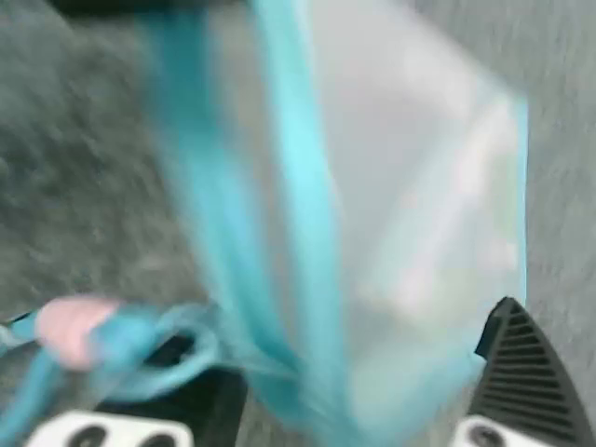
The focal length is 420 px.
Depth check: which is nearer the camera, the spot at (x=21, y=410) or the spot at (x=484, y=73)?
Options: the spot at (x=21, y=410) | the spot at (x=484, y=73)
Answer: the spot at (x=21, y=410)
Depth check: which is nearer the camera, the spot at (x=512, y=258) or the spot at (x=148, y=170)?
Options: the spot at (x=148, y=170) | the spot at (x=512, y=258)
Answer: the spot at (x=148, y=170)
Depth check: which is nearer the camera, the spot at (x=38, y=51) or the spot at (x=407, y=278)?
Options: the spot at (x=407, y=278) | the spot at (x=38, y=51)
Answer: the spot at (x=38, y=51)
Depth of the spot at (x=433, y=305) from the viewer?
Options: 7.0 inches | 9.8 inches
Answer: 9.8 inches
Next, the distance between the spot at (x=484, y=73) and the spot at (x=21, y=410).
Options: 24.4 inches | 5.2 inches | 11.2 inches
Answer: 11.2 inches
